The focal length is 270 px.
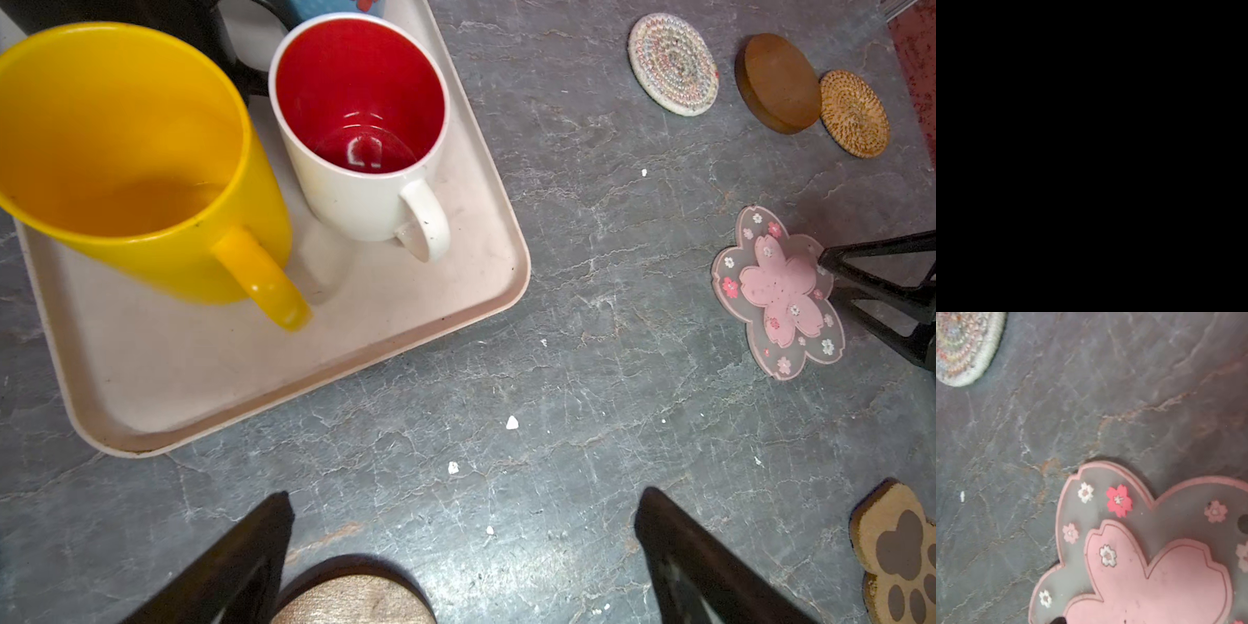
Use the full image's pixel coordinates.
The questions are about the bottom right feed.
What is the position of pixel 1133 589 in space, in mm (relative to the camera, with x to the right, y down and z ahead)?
(19, 52, 124)

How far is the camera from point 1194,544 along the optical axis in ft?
0.34

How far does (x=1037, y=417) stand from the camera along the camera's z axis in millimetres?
173

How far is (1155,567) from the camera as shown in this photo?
0.12 m

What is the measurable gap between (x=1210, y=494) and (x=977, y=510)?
172mm

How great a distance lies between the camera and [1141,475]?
0.12 meters

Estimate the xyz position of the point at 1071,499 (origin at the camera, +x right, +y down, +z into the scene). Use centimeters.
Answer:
(-0.9, 1.6, 15.2)

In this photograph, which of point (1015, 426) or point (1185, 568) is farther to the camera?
point (1015, 426)

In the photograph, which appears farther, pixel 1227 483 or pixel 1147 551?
pixel 1147 551

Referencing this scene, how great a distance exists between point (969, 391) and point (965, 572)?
0.397 ft

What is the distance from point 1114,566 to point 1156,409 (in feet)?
0.24

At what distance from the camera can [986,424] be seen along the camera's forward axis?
210 mm

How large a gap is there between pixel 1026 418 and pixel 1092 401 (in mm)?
52

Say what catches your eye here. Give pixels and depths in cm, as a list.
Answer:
- pink flower coaster [1168,579]: 11.0 cm

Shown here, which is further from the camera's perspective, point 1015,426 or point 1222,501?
point 1015,426

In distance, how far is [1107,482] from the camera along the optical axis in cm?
13.6

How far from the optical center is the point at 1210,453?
9.9 centimetres

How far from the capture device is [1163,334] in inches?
4.51
